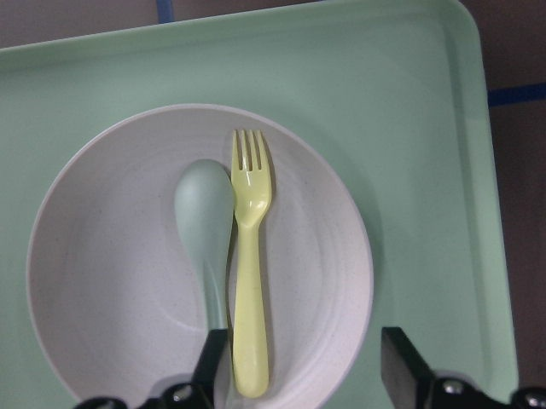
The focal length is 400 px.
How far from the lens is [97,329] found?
0.813 feet

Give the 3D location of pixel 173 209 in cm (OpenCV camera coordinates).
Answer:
(-6.3, 0.2, 24.9)

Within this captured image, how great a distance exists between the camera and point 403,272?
246 millimetres

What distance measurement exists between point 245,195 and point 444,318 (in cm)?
14.4

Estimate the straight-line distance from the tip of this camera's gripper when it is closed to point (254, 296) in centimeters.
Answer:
8.1

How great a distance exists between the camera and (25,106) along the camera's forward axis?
0.258 metres

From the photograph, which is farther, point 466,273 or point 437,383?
point 466,273

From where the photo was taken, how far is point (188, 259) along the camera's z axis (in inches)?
9.78

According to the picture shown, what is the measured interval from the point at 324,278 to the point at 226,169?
0.091 meters

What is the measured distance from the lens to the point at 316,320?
0.800ft

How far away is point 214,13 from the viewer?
0.829ft

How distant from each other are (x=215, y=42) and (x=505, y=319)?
0.245m

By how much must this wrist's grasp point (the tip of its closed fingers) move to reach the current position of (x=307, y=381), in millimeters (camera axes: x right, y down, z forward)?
(8, 46, 73)

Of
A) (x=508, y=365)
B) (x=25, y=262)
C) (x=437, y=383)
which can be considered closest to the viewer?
(x=437, y=383)

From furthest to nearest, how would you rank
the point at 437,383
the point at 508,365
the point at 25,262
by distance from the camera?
the point at 25,262 > the point at 508,365 > the point at 437,383

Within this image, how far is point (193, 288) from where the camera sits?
0.250 meters

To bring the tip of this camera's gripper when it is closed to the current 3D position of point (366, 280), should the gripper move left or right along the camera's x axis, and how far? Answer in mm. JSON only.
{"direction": "right", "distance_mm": 39}

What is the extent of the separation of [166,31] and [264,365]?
216mm

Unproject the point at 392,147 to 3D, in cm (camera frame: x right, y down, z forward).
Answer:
(7.4, -3.6, 24.6)

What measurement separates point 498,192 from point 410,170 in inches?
2.18

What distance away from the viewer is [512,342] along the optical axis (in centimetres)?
23.1

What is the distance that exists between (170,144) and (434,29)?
177mm

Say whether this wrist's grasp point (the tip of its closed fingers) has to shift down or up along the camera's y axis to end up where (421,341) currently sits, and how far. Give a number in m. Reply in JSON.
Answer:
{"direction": "down", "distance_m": 0.026}

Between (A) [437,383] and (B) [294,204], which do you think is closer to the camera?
(A) [437,383]

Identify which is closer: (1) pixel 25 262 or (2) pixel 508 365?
(2) pixel 508 365

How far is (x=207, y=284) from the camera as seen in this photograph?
240 millimetres

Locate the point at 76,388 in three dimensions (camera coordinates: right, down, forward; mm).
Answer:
(-115, 107, 229)
